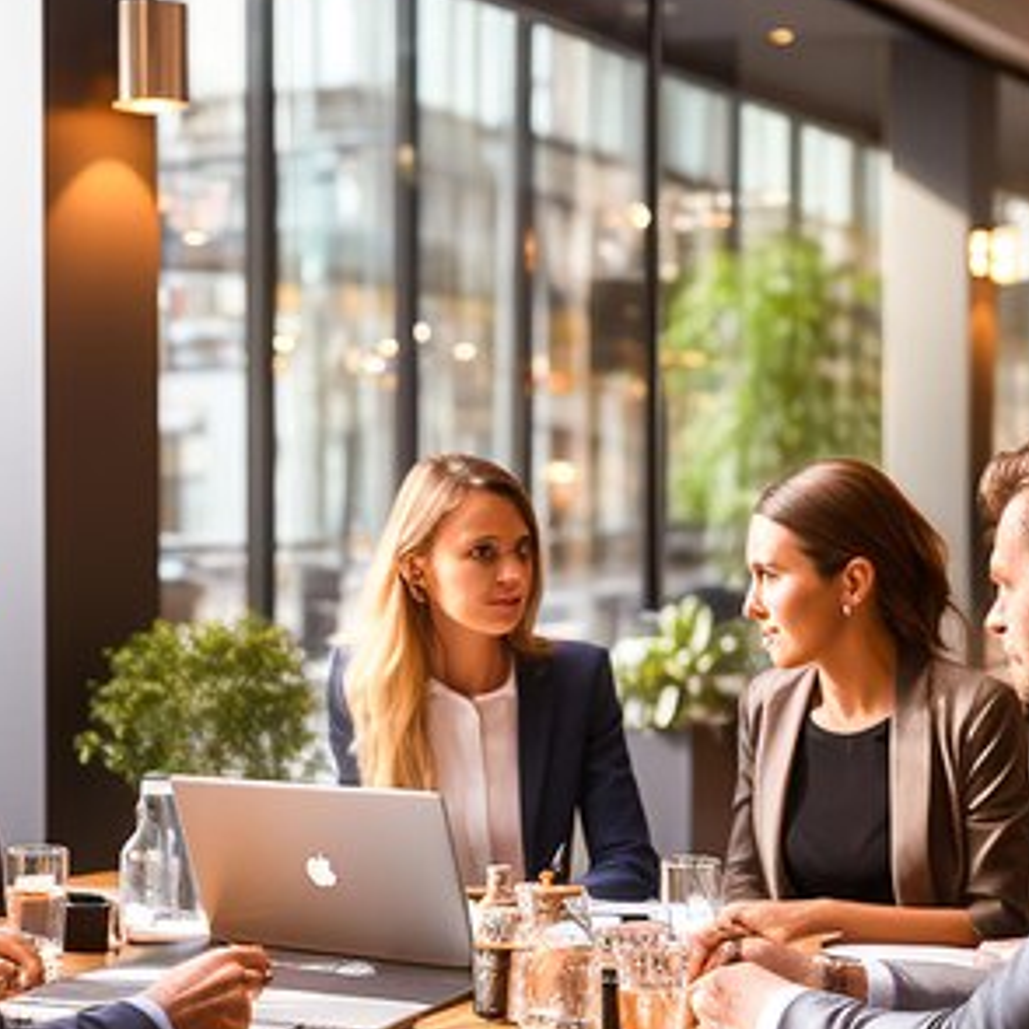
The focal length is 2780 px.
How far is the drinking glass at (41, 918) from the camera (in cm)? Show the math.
Endpoints: (48, 844), (48, 977)
Actual size ≈ 17.3 cm
Size in pixels = 977 − 844 = 133 px
Depth = focal length × actual size ÷ size in pixels = 2780 × 17.3 ÷ 133 = 361.6 cm
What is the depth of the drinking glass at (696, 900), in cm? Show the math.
Endpoints: (691, 853), (691, 937)
Actual size ≈ 10.3 cm
Size in pixels = 937 − 853 = 84 px
Depth = focal length × actual size ÷ size in pixels = 2780 × 10.3 ÷ 84 = 340.9 cm
